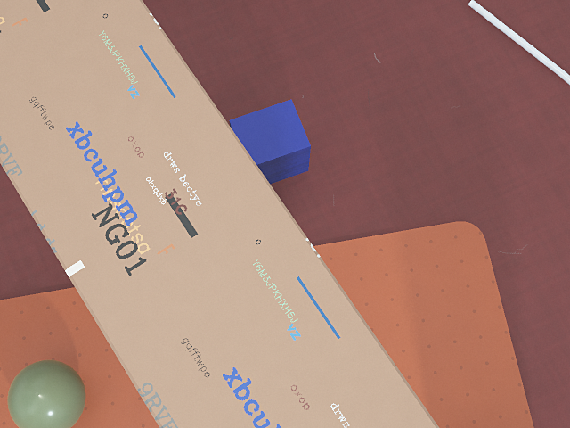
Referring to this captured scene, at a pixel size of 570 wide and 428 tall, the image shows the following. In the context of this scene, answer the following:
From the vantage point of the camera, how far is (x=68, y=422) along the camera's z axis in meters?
0.45

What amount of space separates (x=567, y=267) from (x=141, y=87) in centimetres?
34.3

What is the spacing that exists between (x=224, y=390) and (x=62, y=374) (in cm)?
26.0

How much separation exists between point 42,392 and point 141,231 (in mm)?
247

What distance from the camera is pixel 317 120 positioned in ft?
1.75

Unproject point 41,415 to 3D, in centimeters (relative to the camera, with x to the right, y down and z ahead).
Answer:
(-12.3, 10.1, 43.9)

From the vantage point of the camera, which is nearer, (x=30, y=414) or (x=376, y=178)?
(x=30, y=414)

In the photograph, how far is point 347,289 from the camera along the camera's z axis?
498 mm

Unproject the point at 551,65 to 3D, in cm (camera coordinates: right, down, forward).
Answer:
(16.5, -9.2, 54.0)

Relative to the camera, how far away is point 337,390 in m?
0.21

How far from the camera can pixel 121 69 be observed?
0.24 meters

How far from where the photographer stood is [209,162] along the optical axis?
0.755 feet

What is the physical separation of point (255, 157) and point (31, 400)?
0.17 m

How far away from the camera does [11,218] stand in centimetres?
51.1

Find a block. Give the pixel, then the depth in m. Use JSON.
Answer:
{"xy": [274, 141], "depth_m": 0.485}

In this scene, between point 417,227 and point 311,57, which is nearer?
point 417,227

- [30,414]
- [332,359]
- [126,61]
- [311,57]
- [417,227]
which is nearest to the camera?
[332,359]

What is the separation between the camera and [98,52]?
9.43 inches
